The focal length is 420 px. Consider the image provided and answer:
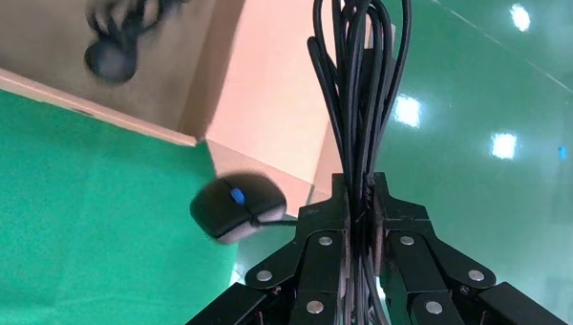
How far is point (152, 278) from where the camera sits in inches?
15.97

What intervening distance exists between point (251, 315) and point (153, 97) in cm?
34.7

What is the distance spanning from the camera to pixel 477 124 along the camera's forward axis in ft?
2.238

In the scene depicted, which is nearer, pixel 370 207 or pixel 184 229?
pixel 370 207

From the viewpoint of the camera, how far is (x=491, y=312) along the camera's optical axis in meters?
0.085

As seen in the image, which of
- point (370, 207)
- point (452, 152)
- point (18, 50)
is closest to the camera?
point (370, 207)

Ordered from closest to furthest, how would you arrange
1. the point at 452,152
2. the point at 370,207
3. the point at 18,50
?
the point at 370,207, the point at 18,50, the point at 452,152

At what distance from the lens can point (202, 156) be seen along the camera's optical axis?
432 millimetres

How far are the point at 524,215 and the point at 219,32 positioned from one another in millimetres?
686

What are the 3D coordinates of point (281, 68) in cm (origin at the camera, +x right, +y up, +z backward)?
(-0.4, 10.0, -45.4)

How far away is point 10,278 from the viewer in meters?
0.352

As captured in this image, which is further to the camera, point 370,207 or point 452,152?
point 452,152

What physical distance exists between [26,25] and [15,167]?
0.112 meters

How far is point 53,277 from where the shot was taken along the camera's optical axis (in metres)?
0.367

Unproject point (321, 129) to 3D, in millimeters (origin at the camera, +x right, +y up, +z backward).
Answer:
(43, 39, -505)

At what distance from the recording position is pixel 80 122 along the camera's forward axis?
37.7 cm

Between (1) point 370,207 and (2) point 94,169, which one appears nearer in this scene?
(1) point 370,207

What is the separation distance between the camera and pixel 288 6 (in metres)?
0.451

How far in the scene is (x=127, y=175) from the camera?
0.396 meters

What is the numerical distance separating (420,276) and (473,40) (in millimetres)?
689

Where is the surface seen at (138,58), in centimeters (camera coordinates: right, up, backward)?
(-13.2, 9.3, -39.9)

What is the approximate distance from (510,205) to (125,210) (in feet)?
2.198

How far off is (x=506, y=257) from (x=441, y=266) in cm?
76.0
